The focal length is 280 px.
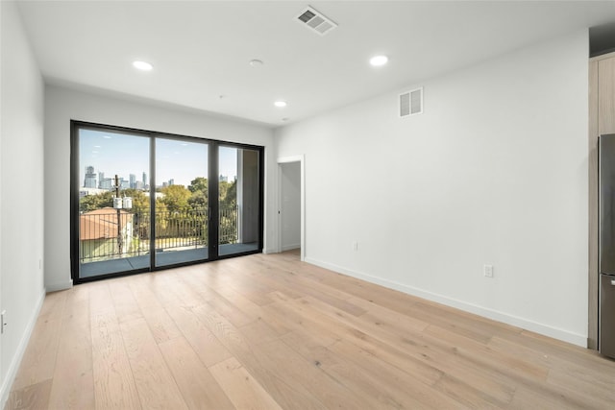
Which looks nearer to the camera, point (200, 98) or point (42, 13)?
point (42, 13)

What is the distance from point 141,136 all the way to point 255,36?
300cm

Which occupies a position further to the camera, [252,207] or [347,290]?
[252,207]

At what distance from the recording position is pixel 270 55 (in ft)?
9.28

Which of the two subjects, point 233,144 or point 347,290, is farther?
point 233,144

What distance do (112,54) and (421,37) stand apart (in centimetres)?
301

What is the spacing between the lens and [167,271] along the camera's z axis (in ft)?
15.1

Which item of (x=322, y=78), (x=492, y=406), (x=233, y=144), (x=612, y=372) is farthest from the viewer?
(x=233, y=144)

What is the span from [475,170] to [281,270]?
318cm

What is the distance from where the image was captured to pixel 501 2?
2.04m

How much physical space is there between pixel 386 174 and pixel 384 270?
1.34 meters

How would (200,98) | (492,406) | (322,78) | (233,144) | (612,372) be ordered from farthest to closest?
(233,144)
(200,98)
(322,78)
(612,372)
(492,406)

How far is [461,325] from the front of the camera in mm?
2715

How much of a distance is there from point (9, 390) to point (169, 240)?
11.1 ft

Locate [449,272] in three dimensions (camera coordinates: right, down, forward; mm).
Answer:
(1648, 782, 3219)

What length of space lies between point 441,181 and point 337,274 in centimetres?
216

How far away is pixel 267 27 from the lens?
2.36 m

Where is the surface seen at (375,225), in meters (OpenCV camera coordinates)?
(0.98, 0.29, 4.00)

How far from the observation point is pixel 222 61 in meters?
2.97

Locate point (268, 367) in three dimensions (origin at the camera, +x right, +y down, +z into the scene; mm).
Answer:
(-290, 1209, 2061)

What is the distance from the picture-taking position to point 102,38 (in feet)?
8.29

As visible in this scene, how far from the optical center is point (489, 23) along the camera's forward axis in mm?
2285

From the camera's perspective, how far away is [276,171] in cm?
604
